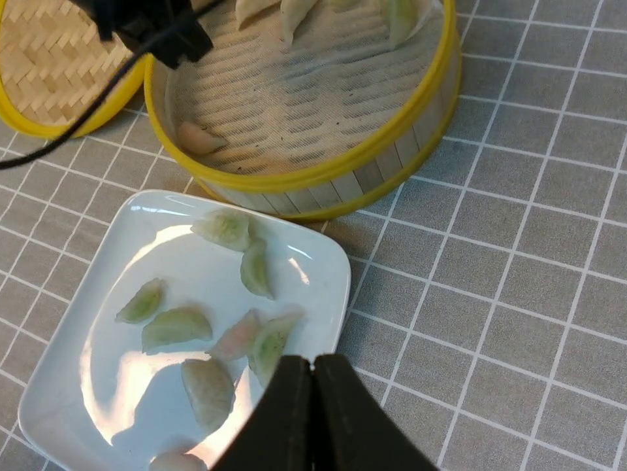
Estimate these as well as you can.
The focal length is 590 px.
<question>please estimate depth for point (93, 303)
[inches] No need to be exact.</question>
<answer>20in</answer>
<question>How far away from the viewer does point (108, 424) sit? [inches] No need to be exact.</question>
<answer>18in</answer>
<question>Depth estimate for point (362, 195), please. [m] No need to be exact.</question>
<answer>0.46m</answer>
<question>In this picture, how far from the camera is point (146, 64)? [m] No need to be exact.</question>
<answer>0.57m</answer>
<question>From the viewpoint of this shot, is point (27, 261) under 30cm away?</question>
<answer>no</answer>
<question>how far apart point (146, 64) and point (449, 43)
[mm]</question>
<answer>291mm</answer>
